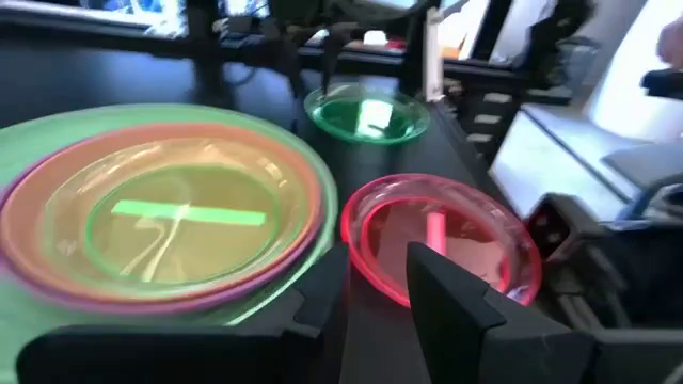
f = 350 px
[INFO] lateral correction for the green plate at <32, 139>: Left.
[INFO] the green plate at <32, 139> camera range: 25.3 cm.
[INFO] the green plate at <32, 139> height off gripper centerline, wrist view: Up 0.8 cm.
